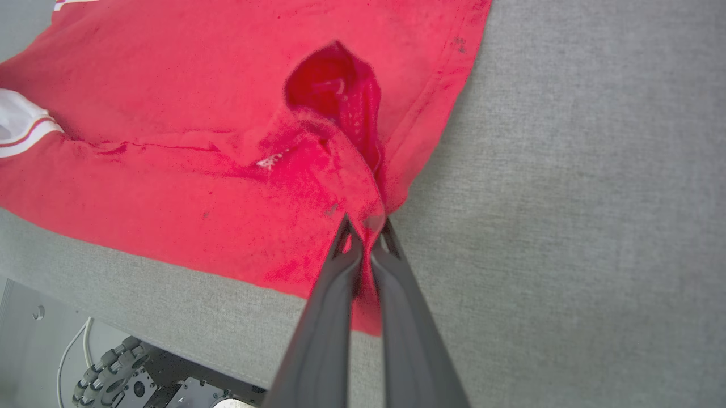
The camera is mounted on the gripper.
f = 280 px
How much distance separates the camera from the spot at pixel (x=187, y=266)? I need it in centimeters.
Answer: ~19.4 cm
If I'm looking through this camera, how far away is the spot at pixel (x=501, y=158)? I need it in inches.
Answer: ~6.0 in
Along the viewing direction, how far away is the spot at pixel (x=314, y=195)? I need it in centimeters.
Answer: ~16.9 cm
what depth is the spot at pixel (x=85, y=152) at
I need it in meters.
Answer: ~0.217 m
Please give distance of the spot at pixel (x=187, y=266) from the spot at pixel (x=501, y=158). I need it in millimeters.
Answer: ~215 mm
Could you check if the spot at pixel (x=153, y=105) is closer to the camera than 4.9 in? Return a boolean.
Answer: false
